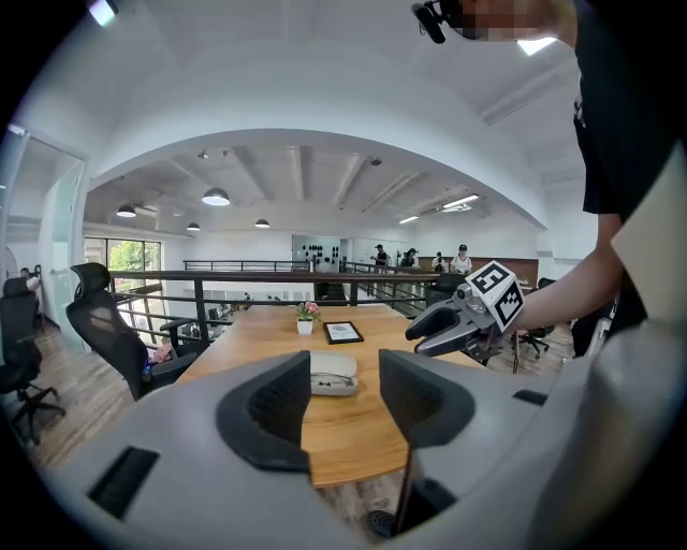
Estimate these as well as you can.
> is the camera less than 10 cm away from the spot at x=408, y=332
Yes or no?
No.
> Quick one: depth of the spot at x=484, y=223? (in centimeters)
411.8 cm.
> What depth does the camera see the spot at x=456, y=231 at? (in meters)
4.976 m.
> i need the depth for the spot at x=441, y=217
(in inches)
214.9 in.
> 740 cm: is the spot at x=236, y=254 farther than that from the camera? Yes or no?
No.
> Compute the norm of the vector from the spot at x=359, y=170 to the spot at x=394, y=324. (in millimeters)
4338 mm.
